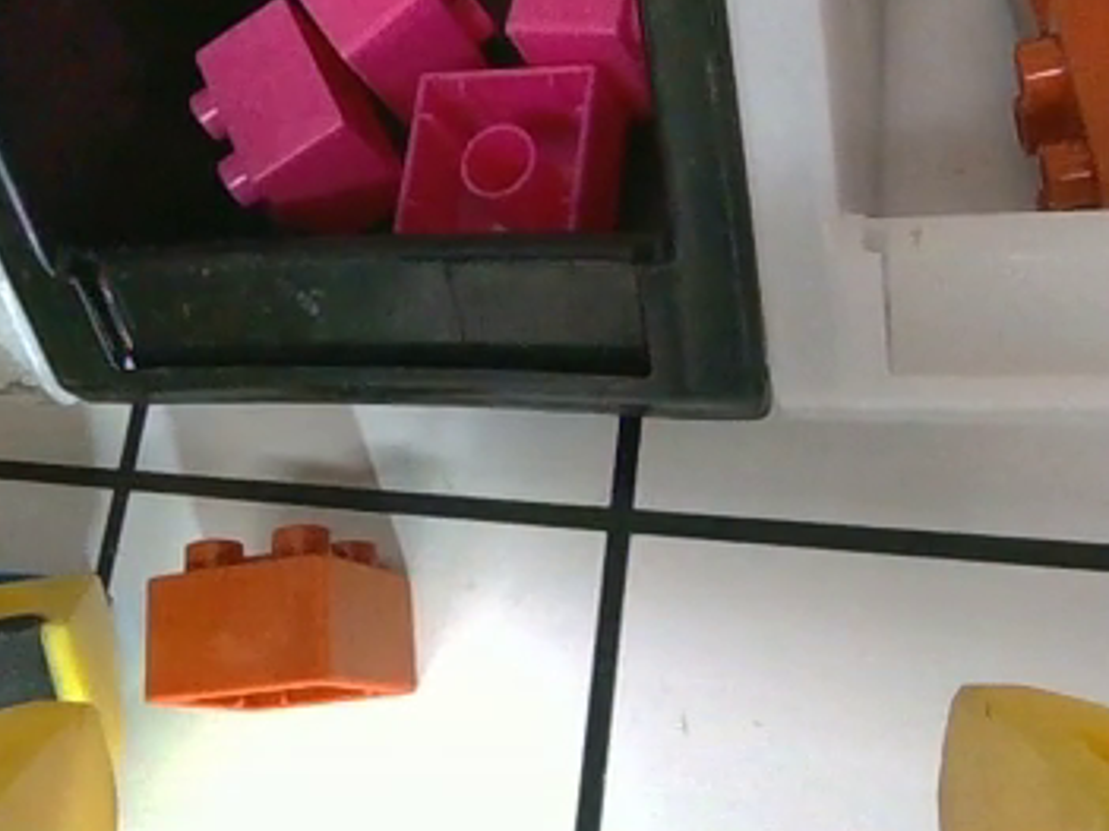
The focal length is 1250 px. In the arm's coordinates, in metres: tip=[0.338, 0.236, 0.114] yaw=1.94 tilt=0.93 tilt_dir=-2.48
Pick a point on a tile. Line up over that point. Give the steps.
Tile: pixel (775, 642)
Spot straight below the gripper: (775, 801)
Error right in the picture ≈ 0.002 m
Error up in the picture ≈ 0.022 m
Picture right, in the arm's axes = (cos(yaw), sin(yaw)) = (cos(1.94), sin(1.94)) = (-0.361, 0.933)
Picture up, in the arm's axes = (-sin(yaw), cos(yaw)) = (-0.933, -0.361)
Move = error right × picture right + error up × picture up = 0.002 × (-0.361, 0.933) + 0.022 × (-0.933, -0.361) = (-0.021, -0.006) m
Target = tip + move = (0.338, 0.236) + (-0.021, -0.006) = (0.317, 0.230) m
Distance to move = √((-0.021)² + (-0.006)²) = 0.022 m
Lined up before the move (within 0.02 m)? 0.022 ≥ 0.02, so no
